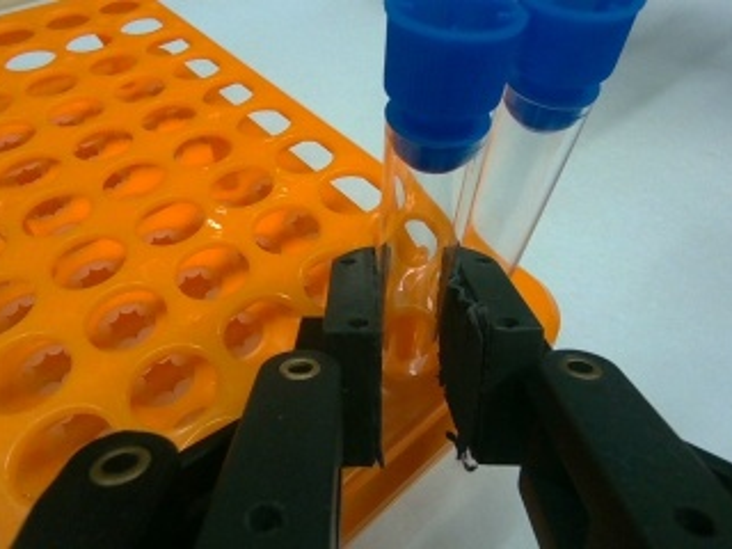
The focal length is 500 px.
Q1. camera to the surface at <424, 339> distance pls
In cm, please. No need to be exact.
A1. 9

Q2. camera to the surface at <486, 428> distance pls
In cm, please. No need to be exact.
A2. 8

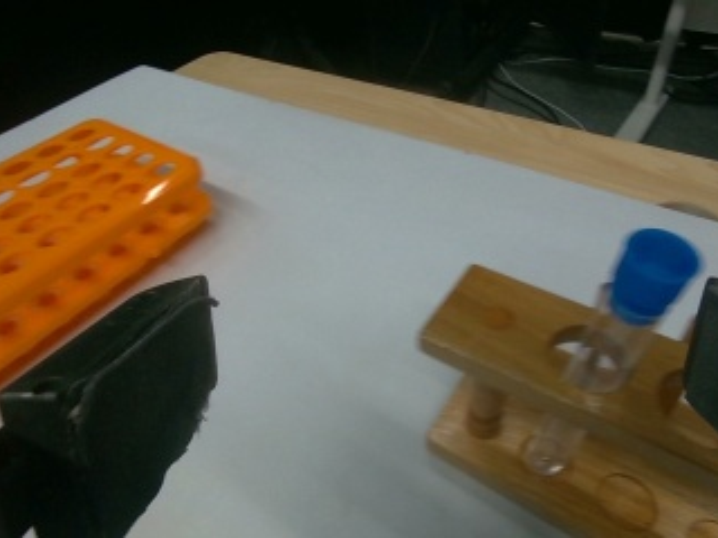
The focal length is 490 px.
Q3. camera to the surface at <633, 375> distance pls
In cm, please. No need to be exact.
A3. 12

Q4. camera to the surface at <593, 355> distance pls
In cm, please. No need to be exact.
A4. 13

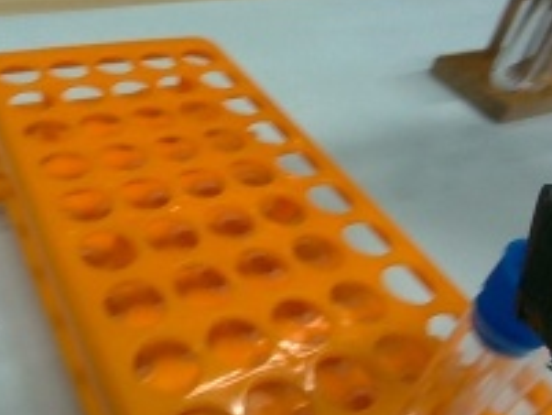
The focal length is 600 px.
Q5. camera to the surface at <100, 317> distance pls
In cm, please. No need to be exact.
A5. 16

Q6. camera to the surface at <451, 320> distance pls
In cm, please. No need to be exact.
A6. 20

